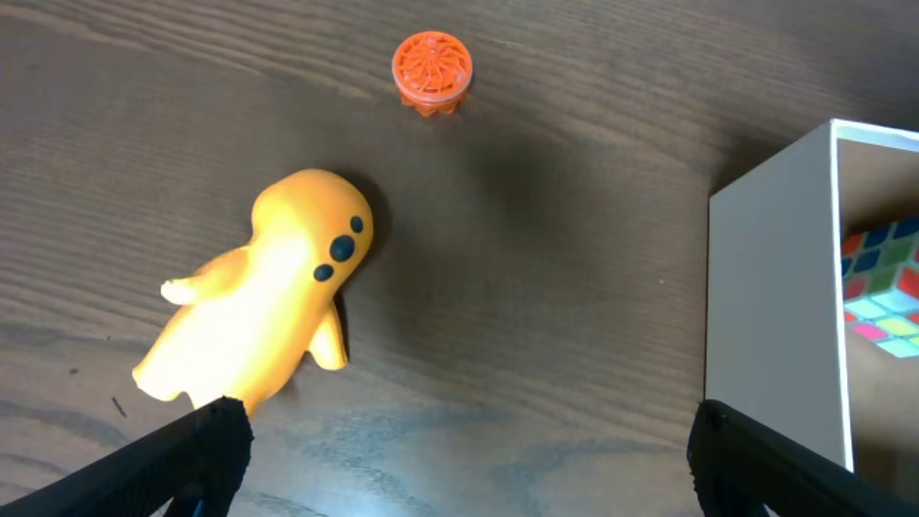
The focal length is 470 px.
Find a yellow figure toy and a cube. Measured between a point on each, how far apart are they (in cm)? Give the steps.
Yellow figure toy: at (266, 293), depth ≈ 22.0 cm
Cube: at (883, 280), depth ≈ 25.4 cm
Difference across the image ≈ 32.5 cm
Depth difference = 25.4 - 22.0 = 3.4 cm
Total distance = sqrt(difference across the image^2 + depth difference^2) = sqrt(32.5^2 + 3.4^2) = 32.7 cm
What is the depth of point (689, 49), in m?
0.344
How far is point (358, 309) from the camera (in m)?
0.280
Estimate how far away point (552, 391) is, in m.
0.277
